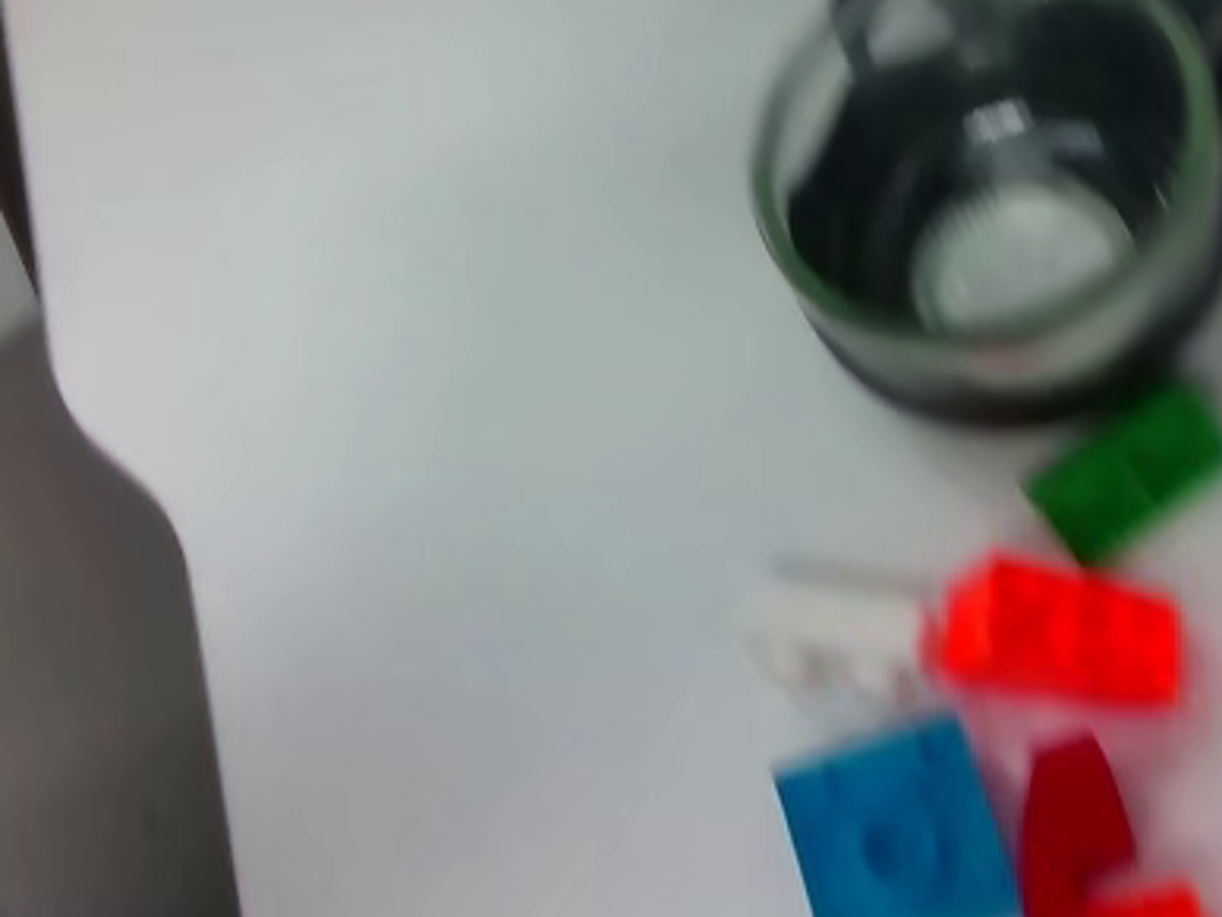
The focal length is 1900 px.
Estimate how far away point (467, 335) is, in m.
0.385
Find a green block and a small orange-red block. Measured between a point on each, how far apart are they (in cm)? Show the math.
Green block: pixel (1103, 496), depth ≈ 31.1 cm
Small orange-red block: pixel (1025, 628), depth ≈ 29.9 cm
Difference in the image plane ≈ 2.5 cm
Depth difference = 31.1 − 29.9 = 1.2 cm
Total distance = √(difference in the image plane² + depth difference²) = √(2.5² + 1.2²) = 2.8 cm
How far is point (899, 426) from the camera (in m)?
0.341
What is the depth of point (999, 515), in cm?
32.7
